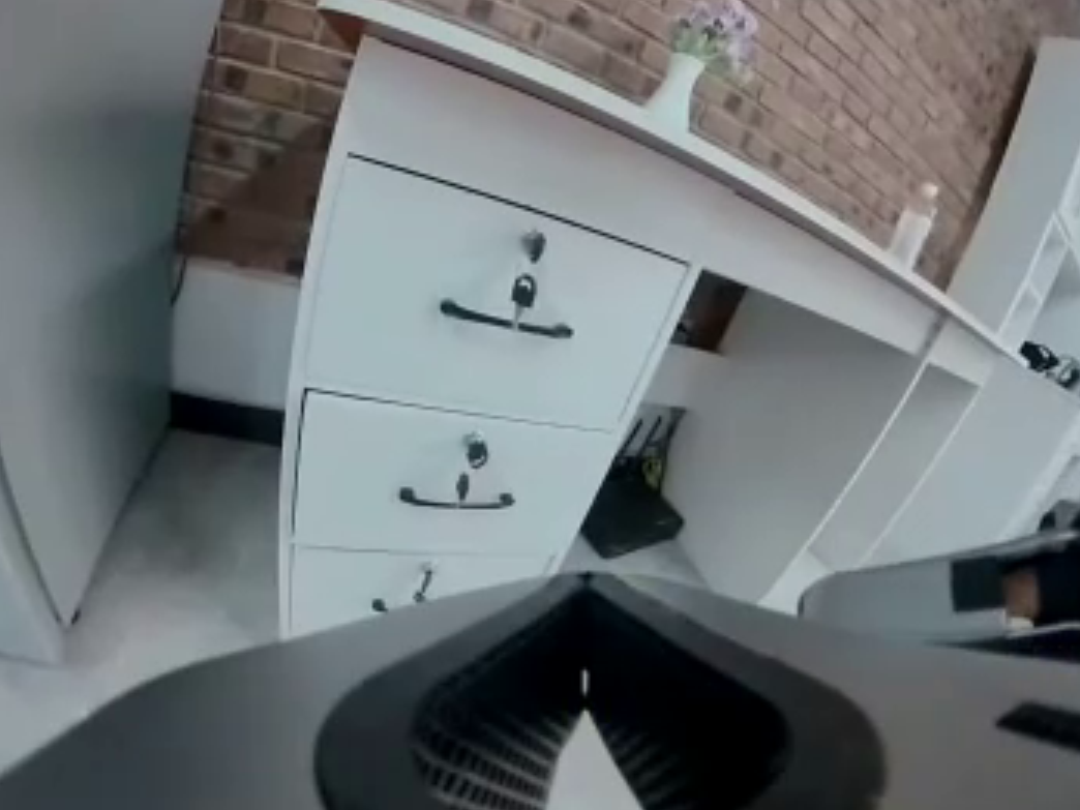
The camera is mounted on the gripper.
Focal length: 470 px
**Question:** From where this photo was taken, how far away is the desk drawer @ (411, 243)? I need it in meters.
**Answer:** Around 0.324 meters

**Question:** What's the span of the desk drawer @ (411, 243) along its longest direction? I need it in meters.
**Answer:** Around 0.293 meters

